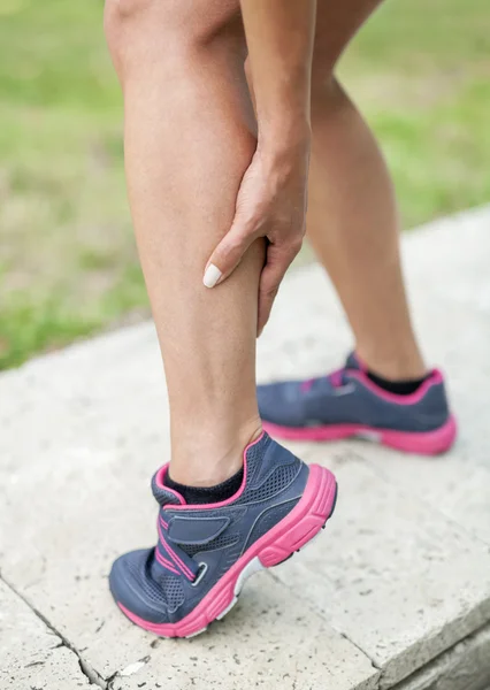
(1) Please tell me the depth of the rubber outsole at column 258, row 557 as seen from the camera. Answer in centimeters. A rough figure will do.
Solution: 128cm
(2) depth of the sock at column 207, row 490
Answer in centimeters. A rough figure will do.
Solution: 127cm
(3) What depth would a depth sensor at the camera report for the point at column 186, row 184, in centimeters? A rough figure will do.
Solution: 121cm
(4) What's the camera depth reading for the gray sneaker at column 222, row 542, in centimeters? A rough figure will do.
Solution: 127cm
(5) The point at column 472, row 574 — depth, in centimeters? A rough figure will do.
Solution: 141cm
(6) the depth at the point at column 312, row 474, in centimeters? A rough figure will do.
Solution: 128cm
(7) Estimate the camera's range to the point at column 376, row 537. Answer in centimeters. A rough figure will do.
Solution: 146cm
